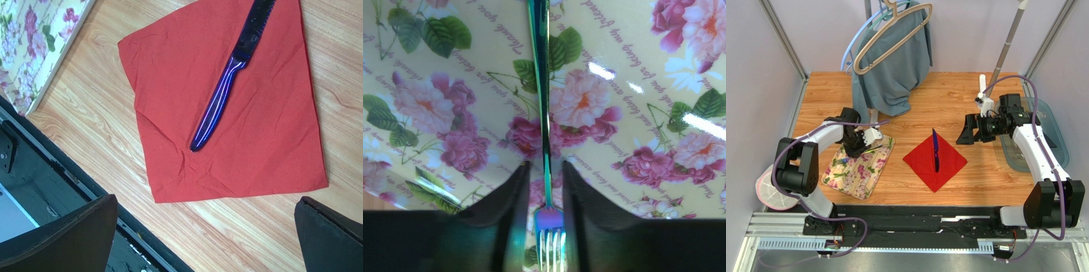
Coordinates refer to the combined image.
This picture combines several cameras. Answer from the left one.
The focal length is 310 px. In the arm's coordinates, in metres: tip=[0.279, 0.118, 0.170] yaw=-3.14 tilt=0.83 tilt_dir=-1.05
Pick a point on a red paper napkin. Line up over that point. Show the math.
Red paper napkin: pixel (263, 154)
Where the gripper would land: (287, 158)
Gap right in the picture ≈ -0.024 m
Gap up in the picture ≈ 0.002 m
Picture right, in the arm's axes = (cos(yaw), sin(yaw)) = (cos(-3.14), sin(-3.14)) = (-1.000, -0.002)
Picture up, in the arm's axes = (-sin(yaw), cos(yaw)) = (0.002, -1.000)
Move = gap right · picture right + gap up · picture up = -0.024 · (-1.000, -0.002) + 0.002 · (0.002, -1.000) = (0.024, -0.002) m
Goal = tip + move = (0.279, 0.118) + (0.024, -0.002) = (0.303, 0.116) m
Length of the move = √(0.024² + (-0.002)²) = 0.024 m
Lined up before moving (within 0.02 m)? 0.024 ≥ 0.02, so no
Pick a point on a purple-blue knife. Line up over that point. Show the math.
Purple-blue knife: pixel (226, 90)
Where the gripper would land: (287, 158)
Gap right in the picture ≈ -0.061 m
Gap up in the picture ≈ 0.063 m
Picture right, in the arm's axes = (cos(yaw), sin(yaw)) = (cos(-3.14), sin(-3.14)) = (-1.000, -0.002)
Picture up, in the arm's axes = (-sin(yaw), cos(yaw)) = (0.002, -1.000)
Move = gap right · picture right + gap up · picture up = -0.061 · (-1.000, -0.002) + 0.063 · (0.002, -1.000) = (0.061, -0.063) m
Goal = tip + move = (0.279, 0.118) + (0.061, -0.063) = (0.340, 0.055) m
Length of the move = √(0.061² + (-0.063)²) = 0.088 m
Lined up before moving (within 0.02 m)? 0.088 ≥ 0.02, so no
